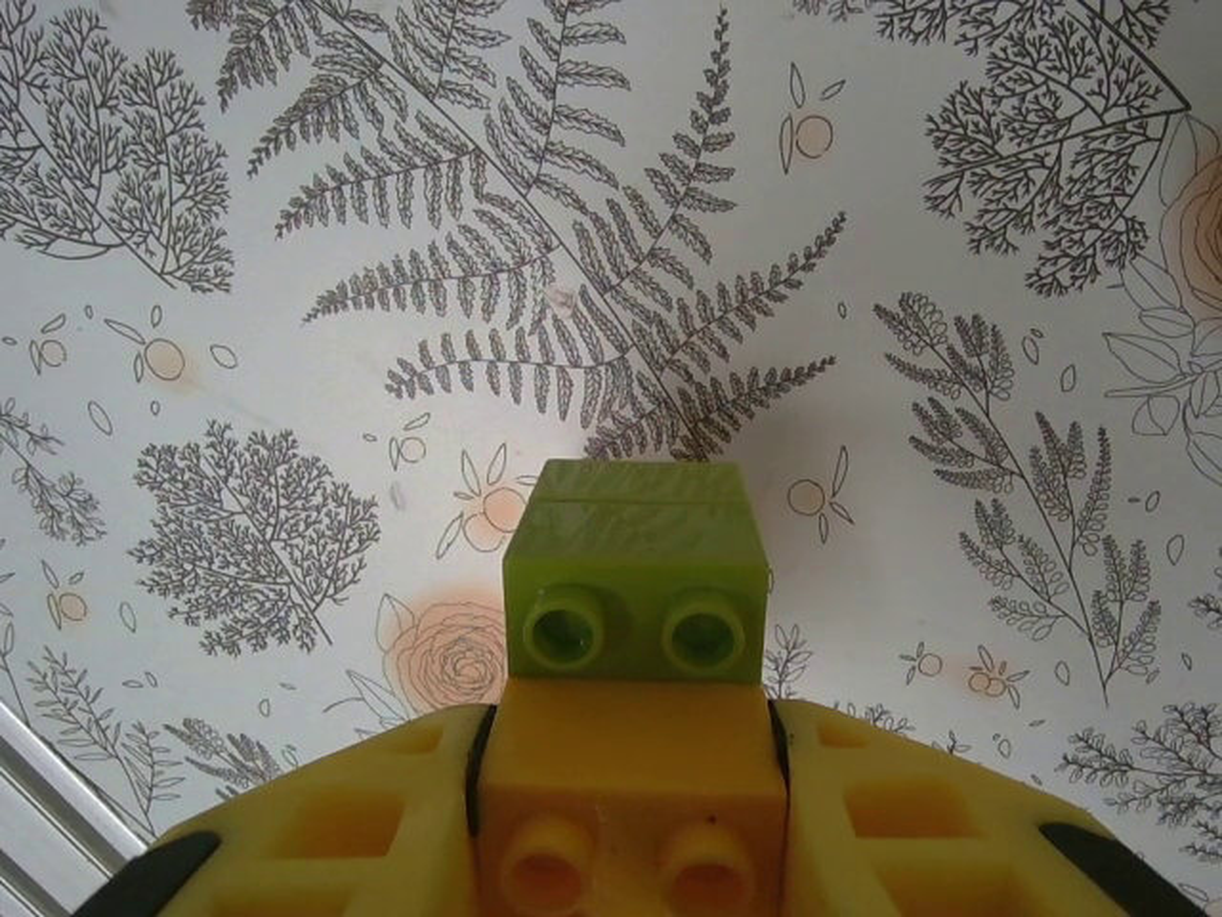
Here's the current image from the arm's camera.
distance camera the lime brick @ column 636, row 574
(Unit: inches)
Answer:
Around 3.5 in.
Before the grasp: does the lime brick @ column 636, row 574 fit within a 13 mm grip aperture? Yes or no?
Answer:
no
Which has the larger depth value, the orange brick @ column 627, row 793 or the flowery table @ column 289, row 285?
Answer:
The flowery table is more distant.
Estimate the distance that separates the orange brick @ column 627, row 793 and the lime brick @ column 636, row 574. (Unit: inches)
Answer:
That's roughly 1.0 in.
